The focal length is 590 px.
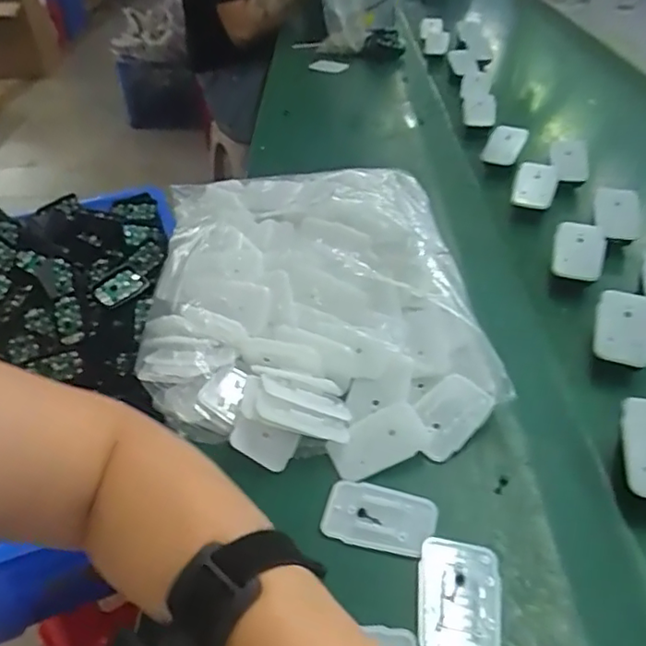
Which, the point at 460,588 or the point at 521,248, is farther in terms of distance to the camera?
the point at 521,248

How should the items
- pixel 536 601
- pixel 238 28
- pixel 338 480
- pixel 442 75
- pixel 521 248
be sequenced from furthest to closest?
pixel 238 28 → pixel 442 75 → pixel 521 248 → pixel 338 480 → pixel 536 601

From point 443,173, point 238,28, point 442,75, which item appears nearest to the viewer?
point 443,173

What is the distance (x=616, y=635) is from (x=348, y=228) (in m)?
0.356

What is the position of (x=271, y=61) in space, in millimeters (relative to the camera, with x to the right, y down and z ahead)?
(-94, -482, 1079)

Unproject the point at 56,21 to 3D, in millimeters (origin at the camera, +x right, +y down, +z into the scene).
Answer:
(-1109, -1256, 2442)

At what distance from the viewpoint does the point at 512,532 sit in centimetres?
36.3

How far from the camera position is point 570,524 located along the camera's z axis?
14.42 inches

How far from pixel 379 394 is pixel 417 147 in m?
0.476

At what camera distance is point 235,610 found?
241 millimetres

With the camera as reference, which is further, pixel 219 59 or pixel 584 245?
pixel 219 59

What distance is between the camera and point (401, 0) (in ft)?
3.609

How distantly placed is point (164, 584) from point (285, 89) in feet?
3.160

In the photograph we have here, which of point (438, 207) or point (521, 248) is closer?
point (521, 248)

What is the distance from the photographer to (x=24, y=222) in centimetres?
84.8

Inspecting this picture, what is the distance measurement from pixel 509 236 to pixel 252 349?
1.193 feet

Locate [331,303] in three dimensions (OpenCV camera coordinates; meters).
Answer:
(0.007, -0.016, 0.481)

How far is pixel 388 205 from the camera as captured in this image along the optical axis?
54.7cm

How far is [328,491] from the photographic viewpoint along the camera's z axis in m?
0.396

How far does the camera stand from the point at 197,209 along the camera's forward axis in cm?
60.3

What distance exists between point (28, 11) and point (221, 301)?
7.767 feet

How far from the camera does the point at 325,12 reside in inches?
41.96

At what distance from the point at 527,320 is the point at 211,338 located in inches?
11.88
